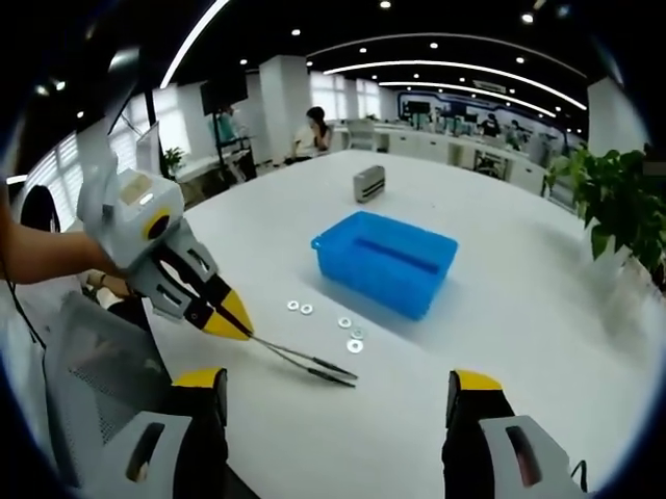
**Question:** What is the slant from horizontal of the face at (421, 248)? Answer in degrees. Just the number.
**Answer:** 81

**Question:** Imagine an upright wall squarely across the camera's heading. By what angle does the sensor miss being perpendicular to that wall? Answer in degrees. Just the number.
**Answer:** 56

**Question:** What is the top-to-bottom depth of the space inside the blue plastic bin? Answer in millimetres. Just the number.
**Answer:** 49

